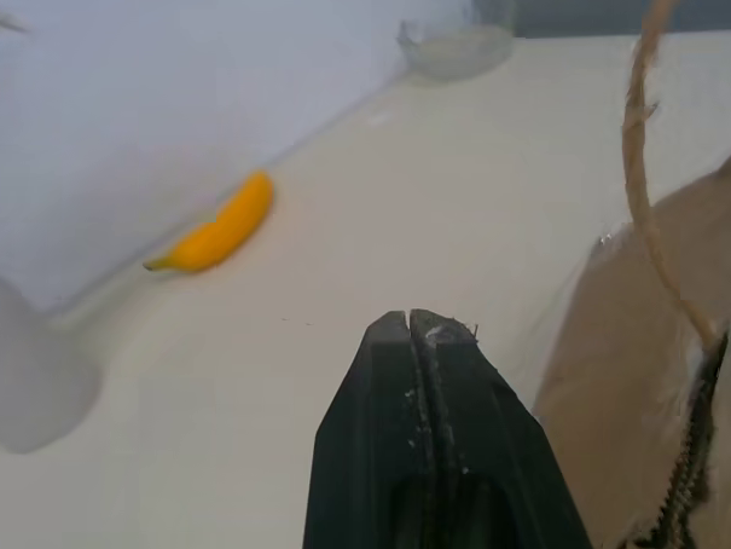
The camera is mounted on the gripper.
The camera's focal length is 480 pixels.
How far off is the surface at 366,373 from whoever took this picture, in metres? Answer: It's roughly 0.071 m from the lens.
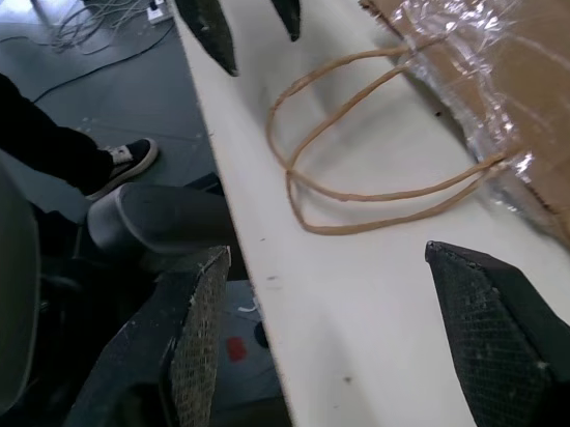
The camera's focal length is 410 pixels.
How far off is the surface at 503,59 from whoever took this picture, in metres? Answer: It's roughly 0.198 m from the lens.
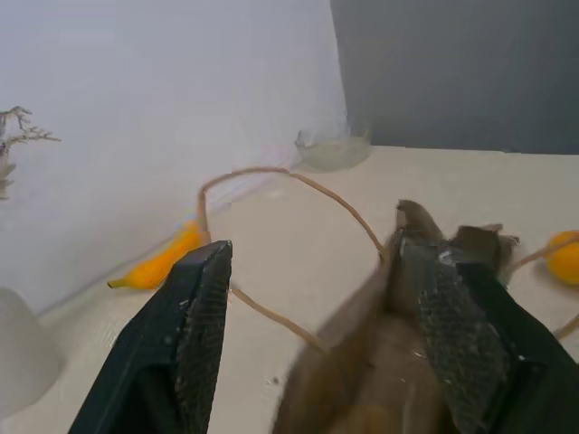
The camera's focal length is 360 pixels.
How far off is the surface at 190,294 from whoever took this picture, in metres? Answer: It's roughly 0.071 m from the lens.
